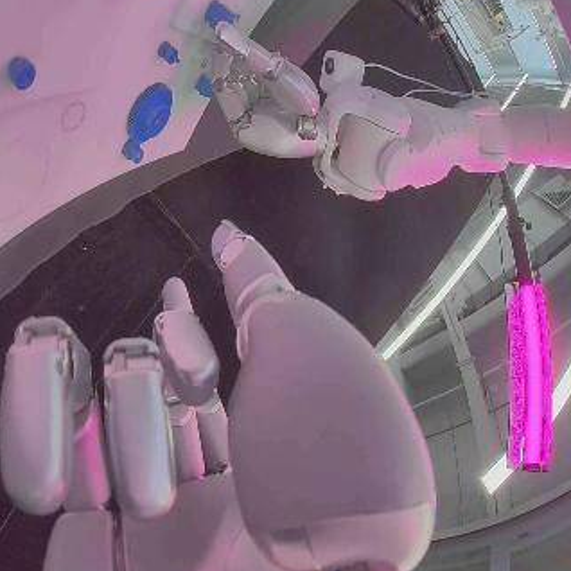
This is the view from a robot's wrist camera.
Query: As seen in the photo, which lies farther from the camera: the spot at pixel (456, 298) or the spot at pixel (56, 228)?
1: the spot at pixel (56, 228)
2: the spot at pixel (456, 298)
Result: 2
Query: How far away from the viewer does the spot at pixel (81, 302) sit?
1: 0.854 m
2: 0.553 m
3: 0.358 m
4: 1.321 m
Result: 2
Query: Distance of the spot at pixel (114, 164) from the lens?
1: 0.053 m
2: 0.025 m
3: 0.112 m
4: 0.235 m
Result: 4
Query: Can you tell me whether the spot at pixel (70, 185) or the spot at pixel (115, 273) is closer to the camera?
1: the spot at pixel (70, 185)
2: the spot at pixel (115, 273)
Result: 1
